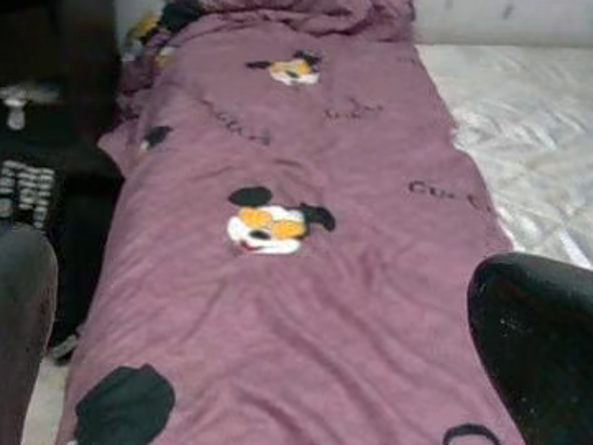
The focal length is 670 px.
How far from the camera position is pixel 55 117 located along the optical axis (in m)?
1.04

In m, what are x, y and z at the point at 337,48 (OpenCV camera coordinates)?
(0.070, -0.306, 1.199)

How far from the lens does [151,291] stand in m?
0.64

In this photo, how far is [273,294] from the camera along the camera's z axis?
2.092ft

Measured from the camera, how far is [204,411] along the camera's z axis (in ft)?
1.65

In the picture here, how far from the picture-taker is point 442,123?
0.98 meters

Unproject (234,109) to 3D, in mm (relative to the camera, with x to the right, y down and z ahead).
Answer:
(-91, -163, 969)

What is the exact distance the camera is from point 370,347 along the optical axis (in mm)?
585

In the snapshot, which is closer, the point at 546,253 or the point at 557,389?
the point at 557,389

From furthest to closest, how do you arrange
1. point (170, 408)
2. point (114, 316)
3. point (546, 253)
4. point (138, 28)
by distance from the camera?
point (138, 28), point (546, 253), point (114, 316), point (170, 408)

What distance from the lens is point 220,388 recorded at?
526 mm

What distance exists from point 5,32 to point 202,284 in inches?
22.29

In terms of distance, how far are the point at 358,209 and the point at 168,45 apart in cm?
62.6

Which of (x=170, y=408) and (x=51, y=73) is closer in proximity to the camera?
(x=170, y=408)

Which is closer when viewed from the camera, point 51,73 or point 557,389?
point 557,389

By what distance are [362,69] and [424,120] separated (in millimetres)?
203

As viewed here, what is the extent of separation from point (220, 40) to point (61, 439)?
2.753 ft

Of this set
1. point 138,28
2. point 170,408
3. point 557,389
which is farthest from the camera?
point 138,28

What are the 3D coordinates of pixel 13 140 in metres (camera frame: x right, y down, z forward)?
(-0.452, -0.131, 1.035)

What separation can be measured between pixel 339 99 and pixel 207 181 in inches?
12.22

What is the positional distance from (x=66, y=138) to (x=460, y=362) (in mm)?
747

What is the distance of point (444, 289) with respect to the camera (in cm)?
65.7

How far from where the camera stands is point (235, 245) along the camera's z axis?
708mm
